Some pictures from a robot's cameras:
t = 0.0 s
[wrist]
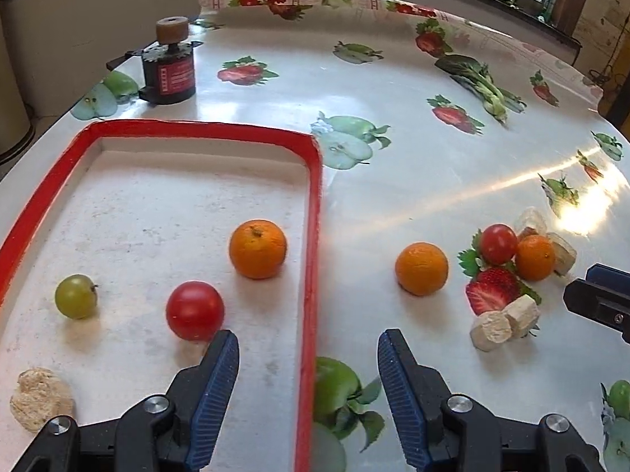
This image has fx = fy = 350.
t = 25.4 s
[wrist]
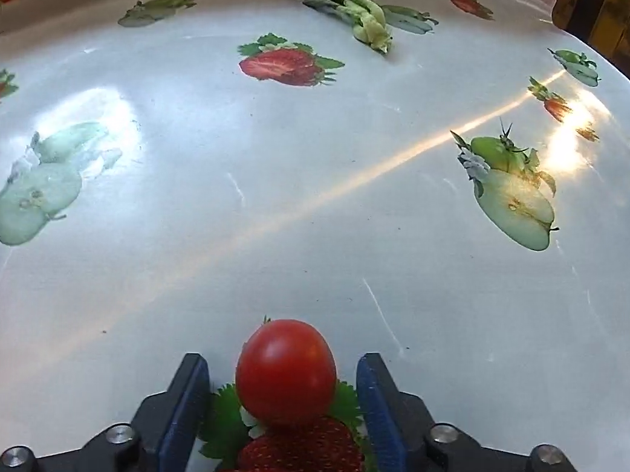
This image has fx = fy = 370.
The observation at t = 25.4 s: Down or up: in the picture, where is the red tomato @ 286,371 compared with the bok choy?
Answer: down
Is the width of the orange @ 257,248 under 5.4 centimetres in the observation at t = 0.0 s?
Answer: Yes.
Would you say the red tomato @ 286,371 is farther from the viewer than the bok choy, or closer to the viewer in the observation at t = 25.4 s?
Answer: closer
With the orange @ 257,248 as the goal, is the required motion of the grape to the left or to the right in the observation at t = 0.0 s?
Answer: right
